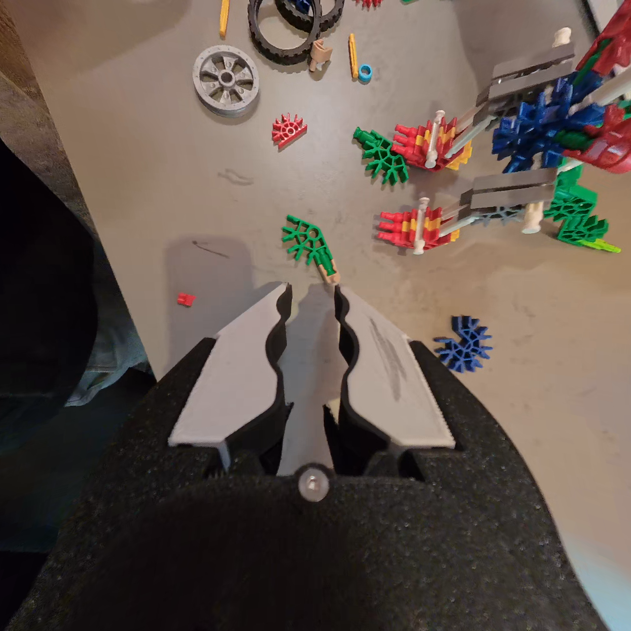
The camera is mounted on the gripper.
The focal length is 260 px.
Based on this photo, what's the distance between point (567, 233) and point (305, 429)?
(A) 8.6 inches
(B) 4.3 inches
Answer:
(A) 8.6 inches
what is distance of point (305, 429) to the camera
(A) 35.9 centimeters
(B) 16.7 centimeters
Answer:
(B) 16.7 centimeters
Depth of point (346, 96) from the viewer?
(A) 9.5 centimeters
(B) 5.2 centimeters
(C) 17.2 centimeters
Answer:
(C) 17.2 centimeters
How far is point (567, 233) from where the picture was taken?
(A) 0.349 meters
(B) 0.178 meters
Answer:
(B) 0.178 meters
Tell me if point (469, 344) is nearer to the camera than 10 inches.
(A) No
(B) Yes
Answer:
(B) Yes
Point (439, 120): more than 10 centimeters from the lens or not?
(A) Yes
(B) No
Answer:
(A) Yes
